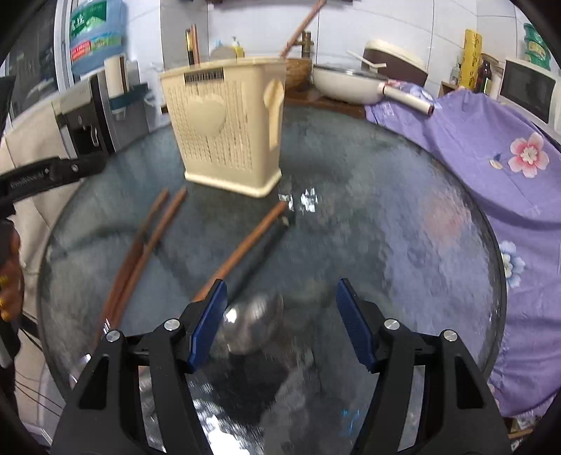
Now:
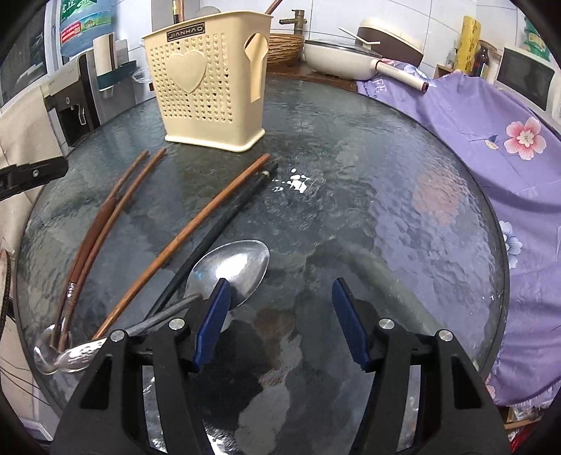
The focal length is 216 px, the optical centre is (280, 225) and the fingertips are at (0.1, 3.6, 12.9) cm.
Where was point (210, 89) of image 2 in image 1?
[229, 134]
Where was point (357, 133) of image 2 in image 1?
[366, 161]
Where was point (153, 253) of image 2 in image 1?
[186, 297]
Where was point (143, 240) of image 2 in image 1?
[175, 283]
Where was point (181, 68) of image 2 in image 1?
[200, 113]
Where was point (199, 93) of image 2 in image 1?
[219, 138]
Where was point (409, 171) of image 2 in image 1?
[415, 197]
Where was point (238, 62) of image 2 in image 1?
[258, 112]
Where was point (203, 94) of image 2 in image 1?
[223, 139]
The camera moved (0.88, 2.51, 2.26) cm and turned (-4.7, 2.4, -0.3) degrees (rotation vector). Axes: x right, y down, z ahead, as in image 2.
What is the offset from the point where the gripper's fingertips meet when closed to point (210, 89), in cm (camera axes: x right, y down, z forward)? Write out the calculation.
Same point in image 1: (229, 134)
Lens distortion: too large to triangulate
Depth ≈ 17.9 cm
Right of the camera ≈ -7.1 cm
Down from the camera ≈ -13.8 cm
Offset = (right, down, depth) - fingertips = (-7.1, -13.8, 17.9) - (0.1, 3.6, 12.9) = (-7.2, -17.4, 5.0) cm
Between the fingers? no
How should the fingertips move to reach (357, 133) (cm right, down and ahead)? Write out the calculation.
Same point in image 1: (366, 161)
Lens distortion: too large to triangulate
Depth ≈ 28.7 cm
Right of the camera ≈ 11.5 cm
Down from the camera ≈ -13.9 cm
Offset = (right, down, depth) - fingertips = (11.5, -13.9, 28.7) - (0.1, 3.6, 12.9) = (11.4, -17.5, 15.8) cm
Between the fingers? no
